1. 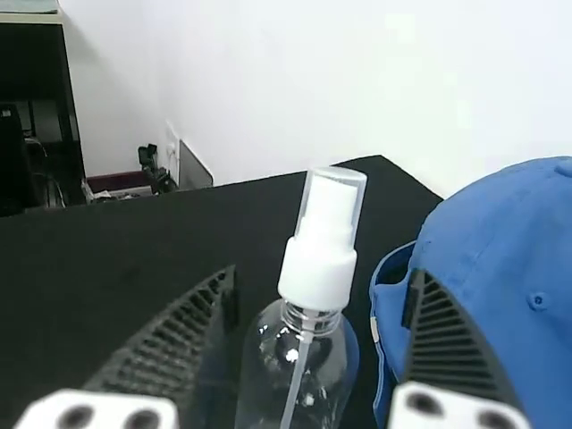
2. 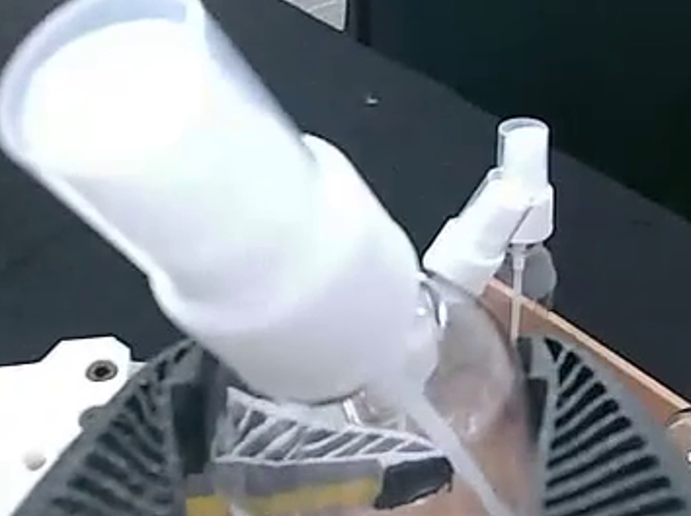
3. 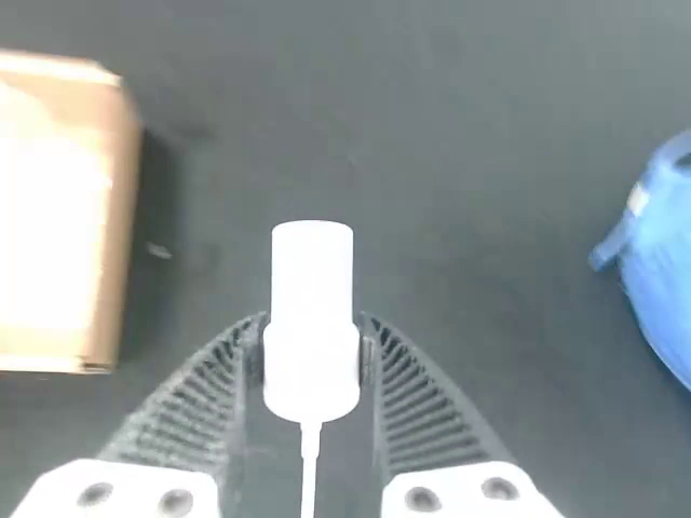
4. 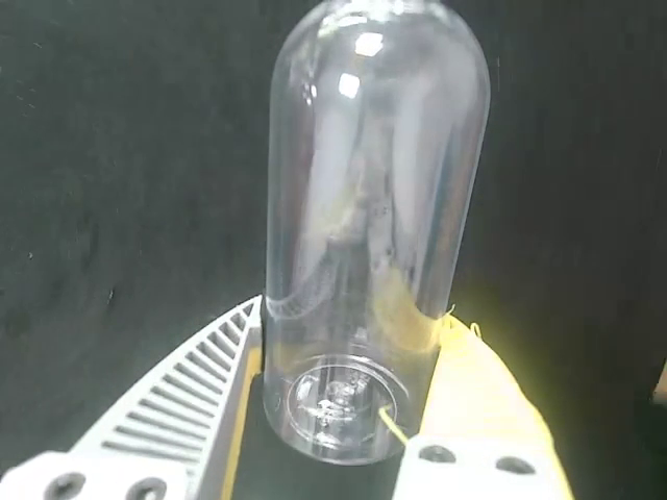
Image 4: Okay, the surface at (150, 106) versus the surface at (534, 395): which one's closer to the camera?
That would be the surface at (534, 395).
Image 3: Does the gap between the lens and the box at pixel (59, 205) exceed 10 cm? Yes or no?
Yes.
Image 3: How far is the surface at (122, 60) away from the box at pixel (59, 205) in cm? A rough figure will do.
Around 10 cm.
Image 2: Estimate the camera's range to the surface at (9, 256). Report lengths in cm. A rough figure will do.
41 cm or so.
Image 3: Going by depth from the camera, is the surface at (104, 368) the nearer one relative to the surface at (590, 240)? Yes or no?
Yes.
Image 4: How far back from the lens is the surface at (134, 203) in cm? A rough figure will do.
The camera is 24 cm from the surface at (134, 203).
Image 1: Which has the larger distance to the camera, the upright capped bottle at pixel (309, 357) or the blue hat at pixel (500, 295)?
The blue hat is deeper.
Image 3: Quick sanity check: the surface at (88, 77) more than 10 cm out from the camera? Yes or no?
Yes.
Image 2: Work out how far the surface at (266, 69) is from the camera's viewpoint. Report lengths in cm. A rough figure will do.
It's 54 cm away.
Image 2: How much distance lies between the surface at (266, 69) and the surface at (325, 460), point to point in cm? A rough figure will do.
Roughly 45 cm in a straight line.
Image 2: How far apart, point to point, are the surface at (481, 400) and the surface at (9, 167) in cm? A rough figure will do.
My estimate is 39 cm.
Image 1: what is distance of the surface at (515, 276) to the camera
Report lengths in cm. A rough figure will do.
The depth is 17 cm.
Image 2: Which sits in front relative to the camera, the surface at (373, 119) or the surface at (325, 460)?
The surface at (325, 460) is nearer.
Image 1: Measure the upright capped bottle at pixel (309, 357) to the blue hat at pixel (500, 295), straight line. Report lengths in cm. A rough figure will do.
Just about 10 cm.
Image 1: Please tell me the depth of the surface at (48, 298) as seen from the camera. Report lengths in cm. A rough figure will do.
25 cm or so.
